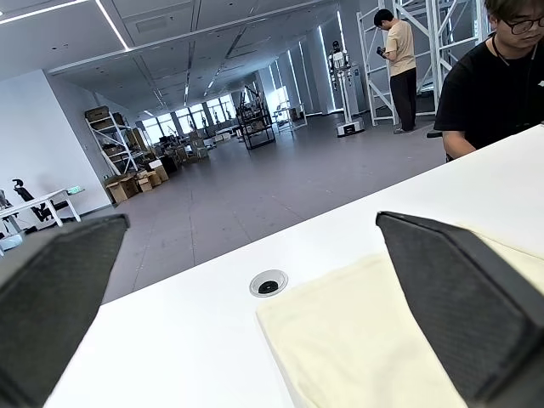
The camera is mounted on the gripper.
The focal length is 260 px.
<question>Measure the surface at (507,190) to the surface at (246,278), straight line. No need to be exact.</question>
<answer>48 cm</answer>
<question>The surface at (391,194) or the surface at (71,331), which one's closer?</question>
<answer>the surface at (71,331)</answer>
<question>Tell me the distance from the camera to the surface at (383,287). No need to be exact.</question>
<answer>33 cm</answer>
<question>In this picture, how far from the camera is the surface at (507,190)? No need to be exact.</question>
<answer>45 cm</answer>
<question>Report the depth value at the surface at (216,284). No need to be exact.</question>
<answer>44 cm</answer>
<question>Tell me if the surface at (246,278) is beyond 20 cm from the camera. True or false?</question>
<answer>true</answer>
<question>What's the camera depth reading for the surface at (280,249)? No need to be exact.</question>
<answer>48 cm</answer>
